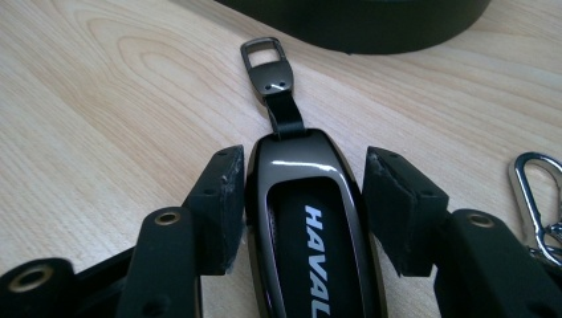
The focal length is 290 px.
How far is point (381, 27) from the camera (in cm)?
13.3
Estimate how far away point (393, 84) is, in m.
0.140
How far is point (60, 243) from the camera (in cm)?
11.1
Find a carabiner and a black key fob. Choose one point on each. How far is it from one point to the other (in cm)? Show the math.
Carabiner: at (545, 252), depth ≈ 9.9 cm
Black key fob: at (313, 252), depth ≈ 9.2 cm
Difference across the image ≈ 8.1 cm
Depth difference = 9.9 - 9.2 = 0.7 cm
Distance = √(difference across the image² + depth difference²) = √(8.1² + 0.7²) = 8.1 cm
